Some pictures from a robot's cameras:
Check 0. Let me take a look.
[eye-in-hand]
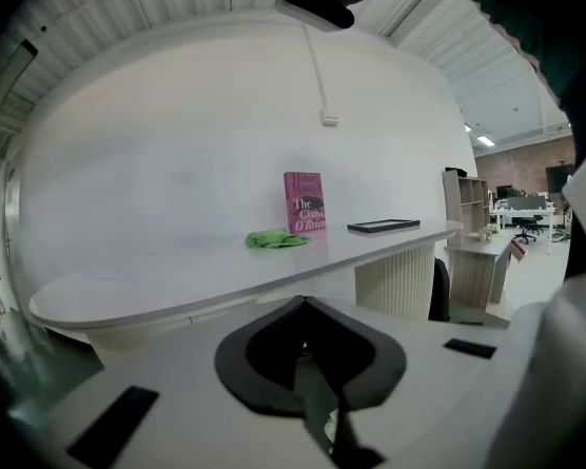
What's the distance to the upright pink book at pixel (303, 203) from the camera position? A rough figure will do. 60 cm
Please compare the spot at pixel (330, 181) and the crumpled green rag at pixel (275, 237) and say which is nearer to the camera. the crumpled green rag at pixel (275, 237)
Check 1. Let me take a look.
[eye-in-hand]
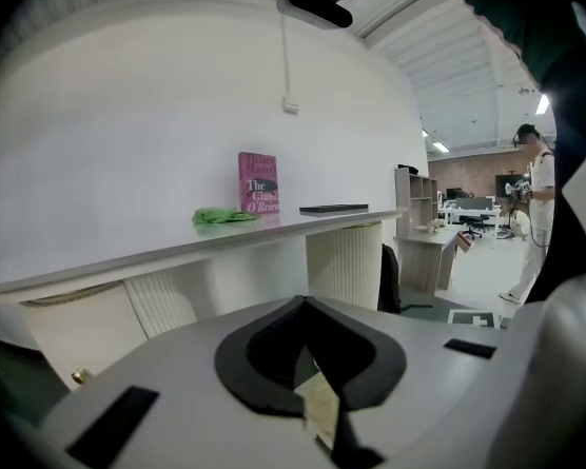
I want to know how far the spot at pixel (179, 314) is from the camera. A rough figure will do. 33 cm
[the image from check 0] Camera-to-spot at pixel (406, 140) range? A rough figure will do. 80 cm
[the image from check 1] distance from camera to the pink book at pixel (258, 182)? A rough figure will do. 58 cm
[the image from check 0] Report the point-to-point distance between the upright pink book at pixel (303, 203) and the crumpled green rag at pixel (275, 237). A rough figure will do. 24 cm
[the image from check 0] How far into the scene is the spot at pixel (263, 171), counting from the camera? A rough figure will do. 67 cm
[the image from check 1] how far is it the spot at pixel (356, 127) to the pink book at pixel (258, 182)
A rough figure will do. 86 cm
